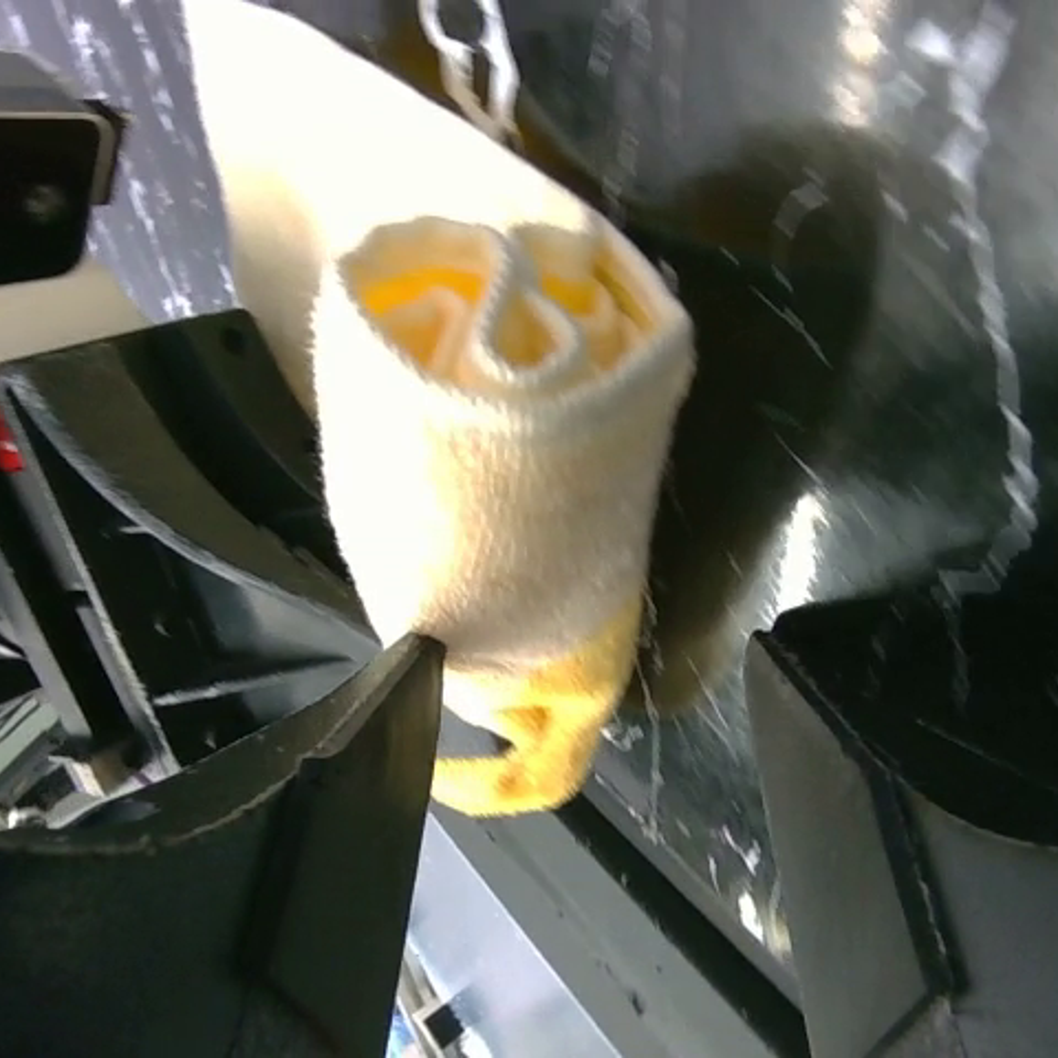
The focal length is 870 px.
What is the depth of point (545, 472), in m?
0.110
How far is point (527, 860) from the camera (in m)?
0.324
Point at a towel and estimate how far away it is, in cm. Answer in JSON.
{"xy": [479, 342], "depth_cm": 10.4}
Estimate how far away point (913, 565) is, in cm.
11.6
